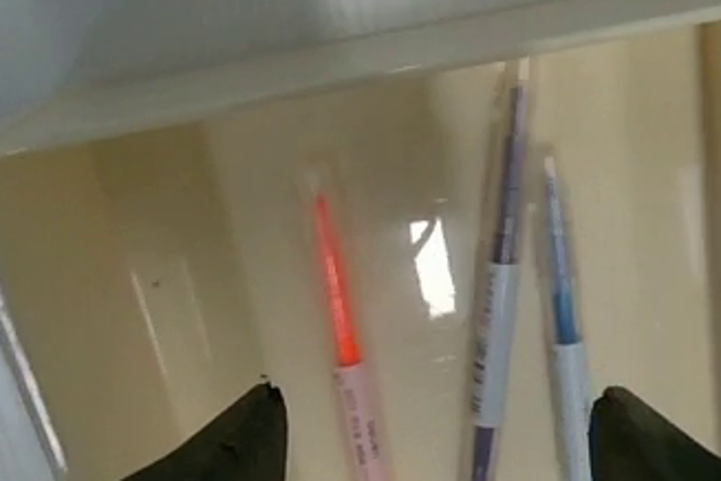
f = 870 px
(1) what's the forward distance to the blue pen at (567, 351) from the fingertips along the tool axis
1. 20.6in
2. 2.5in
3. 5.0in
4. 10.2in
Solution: 2
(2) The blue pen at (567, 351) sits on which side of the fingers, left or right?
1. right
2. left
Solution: 1
